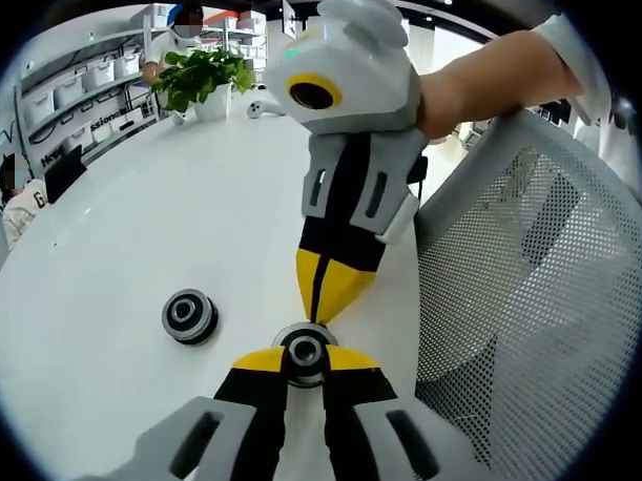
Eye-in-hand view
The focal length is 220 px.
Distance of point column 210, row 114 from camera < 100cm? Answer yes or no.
yes
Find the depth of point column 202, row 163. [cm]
Approximately 35.1cm.
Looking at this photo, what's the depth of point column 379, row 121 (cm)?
Depth: 10.2cm.
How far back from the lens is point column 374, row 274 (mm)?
128mm, roughly.
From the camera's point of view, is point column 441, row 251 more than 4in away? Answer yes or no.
yes
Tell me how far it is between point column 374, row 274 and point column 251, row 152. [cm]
Looks like 34.3cm.
